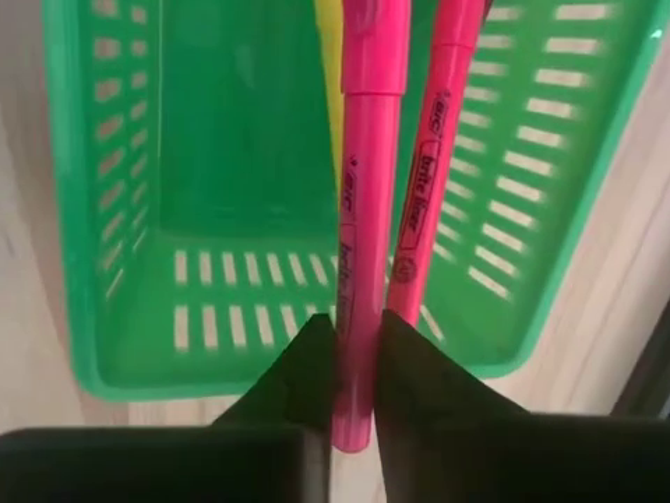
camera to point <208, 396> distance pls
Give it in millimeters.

102 millimeters

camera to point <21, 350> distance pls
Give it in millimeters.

142 millimeters

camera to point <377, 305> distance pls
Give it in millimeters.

90 millimeters

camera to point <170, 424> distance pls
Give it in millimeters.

173 millimeters

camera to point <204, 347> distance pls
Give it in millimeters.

109 millimeters

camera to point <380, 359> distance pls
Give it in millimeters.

85 millimeters

